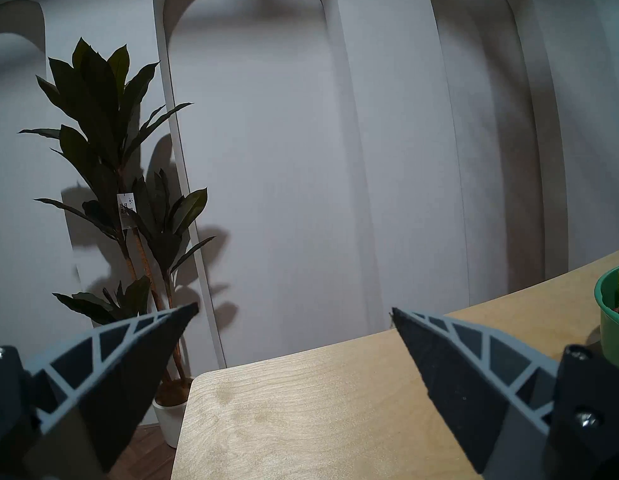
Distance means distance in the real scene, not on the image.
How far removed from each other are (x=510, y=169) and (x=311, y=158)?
1.238 meters

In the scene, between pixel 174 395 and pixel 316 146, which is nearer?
pixel 174 395

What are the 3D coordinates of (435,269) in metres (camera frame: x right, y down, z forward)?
(0.630, 0.149, 1.528)

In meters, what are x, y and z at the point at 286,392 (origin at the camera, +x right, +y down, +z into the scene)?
(-0.025, 0.169, 0.334)

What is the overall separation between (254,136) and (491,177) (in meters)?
1.381

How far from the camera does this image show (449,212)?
149.9 cm

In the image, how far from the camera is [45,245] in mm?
1266

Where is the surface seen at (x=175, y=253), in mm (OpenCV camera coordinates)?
(-518, 56, 1154)

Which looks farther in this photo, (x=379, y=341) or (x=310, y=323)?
(x=310, y=323)

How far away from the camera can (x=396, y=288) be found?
4.913 feet

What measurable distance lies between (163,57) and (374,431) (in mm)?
1508

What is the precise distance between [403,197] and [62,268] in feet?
5.425

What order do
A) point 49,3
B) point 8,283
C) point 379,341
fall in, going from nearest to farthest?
point 379,341, point 49,3, point 8,283

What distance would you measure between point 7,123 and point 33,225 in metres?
0.520

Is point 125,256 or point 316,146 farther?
point 316,146

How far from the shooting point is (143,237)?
1136 mm

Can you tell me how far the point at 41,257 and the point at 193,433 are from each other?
152.7cm

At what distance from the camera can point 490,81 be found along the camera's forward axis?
1663 millimetres

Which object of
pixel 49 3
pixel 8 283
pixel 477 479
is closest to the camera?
pixel 477 479

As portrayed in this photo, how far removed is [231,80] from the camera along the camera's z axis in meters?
1.366

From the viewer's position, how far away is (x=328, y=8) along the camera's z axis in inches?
53.19

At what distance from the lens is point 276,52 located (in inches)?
54.66

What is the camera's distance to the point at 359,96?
4.336ft
